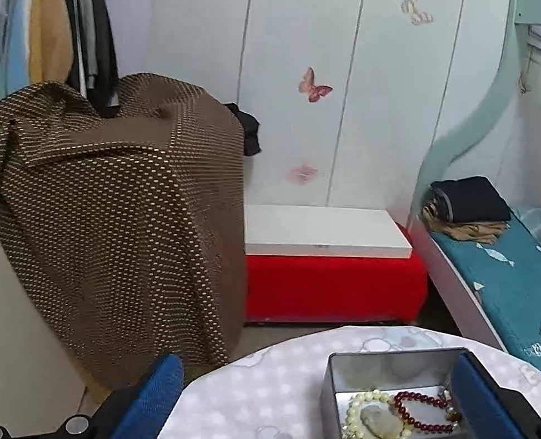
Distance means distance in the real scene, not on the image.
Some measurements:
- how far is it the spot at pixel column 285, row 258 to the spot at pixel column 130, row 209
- Estimated: 0.67 m.
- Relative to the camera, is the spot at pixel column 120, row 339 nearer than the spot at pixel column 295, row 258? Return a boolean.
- True
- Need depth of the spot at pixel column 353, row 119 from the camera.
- Looks like 1.26 m.
